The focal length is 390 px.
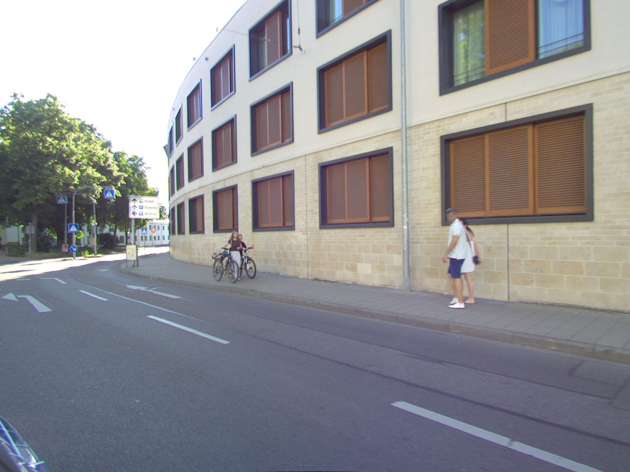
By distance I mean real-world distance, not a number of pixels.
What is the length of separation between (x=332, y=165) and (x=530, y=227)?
6.12 meters

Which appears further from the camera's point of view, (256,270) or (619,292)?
(256,270)

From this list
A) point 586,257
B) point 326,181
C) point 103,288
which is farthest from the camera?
point 103,288

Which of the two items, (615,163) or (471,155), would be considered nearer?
(615,163)

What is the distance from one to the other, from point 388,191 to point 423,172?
137cm

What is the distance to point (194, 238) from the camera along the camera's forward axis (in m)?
22.5

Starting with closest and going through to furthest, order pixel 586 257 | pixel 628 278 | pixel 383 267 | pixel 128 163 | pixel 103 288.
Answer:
pixel 628 278 → pixel 586 257 → pixel 383 267 → pixel 103 288 → pixel 128 163

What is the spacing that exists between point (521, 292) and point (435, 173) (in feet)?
10.6

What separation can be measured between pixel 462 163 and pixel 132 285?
12009 mm

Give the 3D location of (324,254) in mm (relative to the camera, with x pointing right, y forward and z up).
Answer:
(288, 12477, -567)

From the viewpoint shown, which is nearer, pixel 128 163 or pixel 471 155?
pixel 471 155

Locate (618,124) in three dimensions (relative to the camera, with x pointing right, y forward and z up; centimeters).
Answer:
(522, 674, 187)

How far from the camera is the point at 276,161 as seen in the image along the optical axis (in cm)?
1458

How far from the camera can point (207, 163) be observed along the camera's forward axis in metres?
20.4

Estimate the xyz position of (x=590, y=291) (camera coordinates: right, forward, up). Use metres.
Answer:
(4.97, 7.09, -0.98)

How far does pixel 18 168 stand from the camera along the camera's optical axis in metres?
38.2

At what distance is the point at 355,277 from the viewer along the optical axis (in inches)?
451

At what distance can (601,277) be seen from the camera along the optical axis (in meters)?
6.95

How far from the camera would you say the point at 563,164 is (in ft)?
24.9

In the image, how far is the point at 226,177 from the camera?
59.7 ft

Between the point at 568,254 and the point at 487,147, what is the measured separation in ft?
8.99

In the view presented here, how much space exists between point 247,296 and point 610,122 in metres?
8.75

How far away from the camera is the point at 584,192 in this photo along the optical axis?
24.1ft
